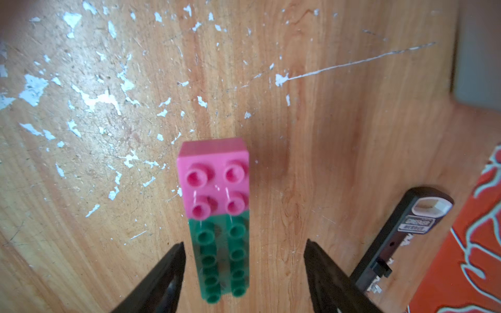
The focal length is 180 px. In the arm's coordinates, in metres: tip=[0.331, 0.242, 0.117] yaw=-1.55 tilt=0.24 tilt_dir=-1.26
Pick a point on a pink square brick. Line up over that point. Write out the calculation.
Pink square brick: at (214, 179)
Where the gripper would land: (245, 248)
Offset right in the image: about -0.014 m
Offset up in the image: about 0.042 m
Image right, in the arm's axes = (cos(yaw), sin(yaw)) = (cos(-1.55), sin(-1.55)) = (0.021, -1.000)
Image up, in the arm's axes = (-sin(yaw), cos(yaw)) = (1.000, 0.021)
Move = offset right * image right + offset up * image up = -0.014 * (0.021, -1.000) + 0.042 * (1.000, 0.021) = (0.042, 0.015) m
New position = tip + move = (0.331, 0.242) + (0.042, 0.015) = (0.373, 0.257) m
Length of the move = sqrt(0.042^2 + 0.015^2) = 0.045 m
Lined up before the move (within 0.02 m)? 0.045 >= 0.02, so no
